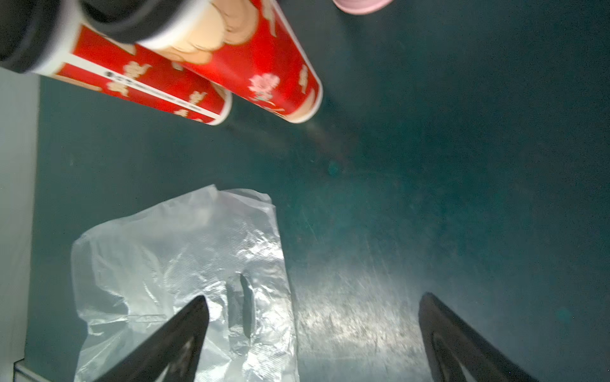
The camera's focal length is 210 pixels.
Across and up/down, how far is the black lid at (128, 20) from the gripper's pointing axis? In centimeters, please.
left by 8.6 and up by 10.8
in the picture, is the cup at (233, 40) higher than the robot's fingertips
yes
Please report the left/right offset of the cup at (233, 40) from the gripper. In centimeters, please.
left by 4.6
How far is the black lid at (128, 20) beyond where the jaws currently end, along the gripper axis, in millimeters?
57
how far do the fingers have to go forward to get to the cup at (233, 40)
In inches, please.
3.4
